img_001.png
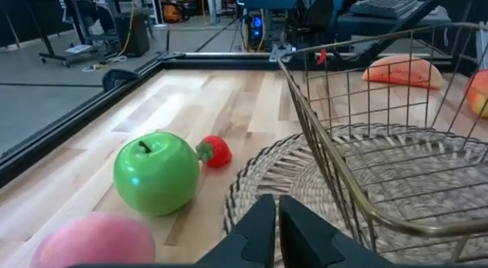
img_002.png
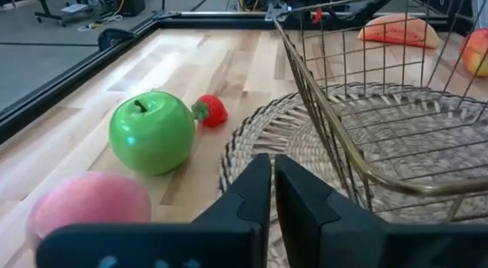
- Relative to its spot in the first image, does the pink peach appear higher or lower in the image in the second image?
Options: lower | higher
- higher
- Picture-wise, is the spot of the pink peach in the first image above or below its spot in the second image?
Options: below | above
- below
